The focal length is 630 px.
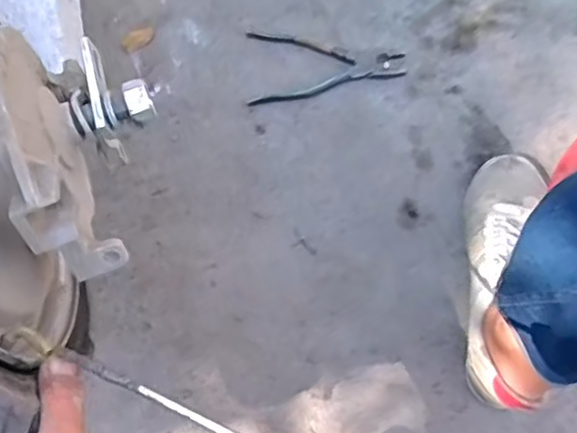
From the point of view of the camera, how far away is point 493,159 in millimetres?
706

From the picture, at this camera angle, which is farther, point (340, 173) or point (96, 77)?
point (340, 173)

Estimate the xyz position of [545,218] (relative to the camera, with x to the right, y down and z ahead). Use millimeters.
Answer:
(206, 2, 505)

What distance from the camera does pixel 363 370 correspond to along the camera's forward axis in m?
0.692

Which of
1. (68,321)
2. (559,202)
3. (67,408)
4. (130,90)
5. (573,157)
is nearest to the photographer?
(67,408)

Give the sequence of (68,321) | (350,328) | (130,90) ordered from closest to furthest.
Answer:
(130,90)
(68,321)
(350,328)

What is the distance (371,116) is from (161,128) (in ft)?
0.823

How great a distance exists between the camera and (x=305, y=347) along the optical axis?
69.8cm

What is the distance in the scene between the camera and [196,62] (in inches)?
29.83

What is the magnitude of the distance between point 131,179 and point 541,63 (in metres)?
0.501

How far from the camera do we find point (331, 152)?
0.731m

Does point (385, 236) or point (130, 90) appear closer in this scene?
point (130, 90)

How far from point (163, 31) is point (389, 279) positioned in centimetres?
40.3

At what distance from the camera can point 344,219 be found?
702mm

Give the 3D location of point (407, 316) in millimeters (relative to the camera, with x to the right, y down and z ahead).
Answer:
(131, 111, 696)

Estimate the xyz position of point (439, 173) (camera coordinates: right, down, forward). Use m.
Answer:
(0.173, -0.049, 0.725)

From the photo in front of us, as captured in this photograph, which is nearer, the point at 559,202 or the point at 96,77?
the point at 96,77

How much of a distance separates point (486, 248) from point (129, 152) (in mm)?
423

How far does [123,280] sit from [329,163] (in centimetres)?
27.4

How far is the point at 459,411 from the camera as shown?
2.223ft

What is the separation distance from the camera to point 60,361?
356mm

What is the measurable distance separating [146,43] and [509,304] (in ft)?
1.656

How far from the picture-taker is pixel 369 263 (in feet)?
2.289
